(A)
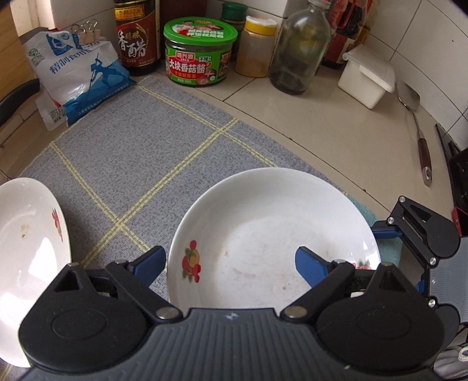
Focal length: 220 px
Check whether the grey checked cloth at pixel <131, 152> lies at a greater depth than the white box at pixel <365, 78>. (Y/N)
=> N
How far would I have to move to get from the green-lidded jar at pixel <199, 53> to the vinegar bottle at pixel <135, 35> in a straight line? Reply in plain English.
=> Best guess: 4.0 inches.
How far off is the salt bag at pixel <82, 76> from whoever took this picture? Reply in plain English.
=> Looks like 7.7 inches.
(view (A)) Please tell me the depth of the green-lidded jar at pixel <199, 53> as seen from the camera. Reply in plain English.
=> Its depth is about 9.0 inches.
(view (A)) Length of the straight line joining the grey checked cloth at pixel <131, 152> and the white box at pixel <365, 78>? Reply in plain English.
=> I get 15.7 inches.
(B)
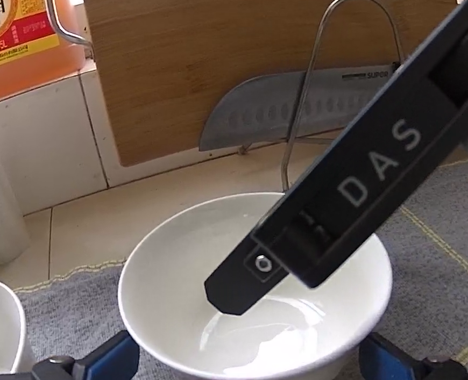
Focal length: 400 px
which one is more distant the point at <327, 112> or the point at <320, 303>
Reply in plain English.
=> the point at <327, 112>
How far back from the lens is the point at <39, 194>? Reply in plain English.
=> I'd say 13.0 inches.
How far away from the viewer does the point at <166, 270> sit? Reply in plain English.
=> 7.2 inches or so.
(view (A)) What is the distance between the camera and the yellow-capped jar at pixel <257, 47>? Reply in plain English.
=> 10.6 inches from the camera.
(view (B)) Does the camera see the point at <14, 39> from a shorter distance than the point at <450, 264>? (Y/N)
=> N
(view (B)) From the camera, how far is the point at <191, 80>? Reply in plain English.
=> Close to 10.3 inches.
